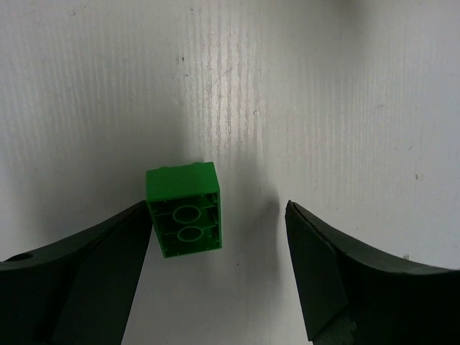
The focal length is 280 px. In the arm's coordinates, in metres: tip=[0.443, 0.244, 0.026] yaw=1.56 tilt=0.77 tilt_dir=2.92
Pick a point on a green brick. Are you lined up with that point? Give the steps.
Green brick: pixel (182, 193)
Going straight down, the gripper lands at: (218, 208)
Error right in the picture ≈ -0.019 m
Error up in the picture ≈ 0.014 m
Picture right, in the arm's axes = (cos(yaw), sin(yaw)) = (cos(1.56), sin(1.56)) = (0.011, 1.000)
Picture up, in the arm's axes = (-sin(yaw), cos(yaw)) = (-1.000, 0.011)
Move = error right * picture right + error up * picture up = -0.019 * (0.011, 1.000) + 0.014 * (-1.000, 0.011) = (-0.014, -0.019) m
Goal = tip + move = (0.443, 0.244) + (-0.014, -0.019) = (0.429, 0.225) m
Length of the move = sqrt((-0.014)^2 + (-0.019)^2) = 0.024 m
Lined up (within 0.02 m)? 0.024 >= 0.02, so no
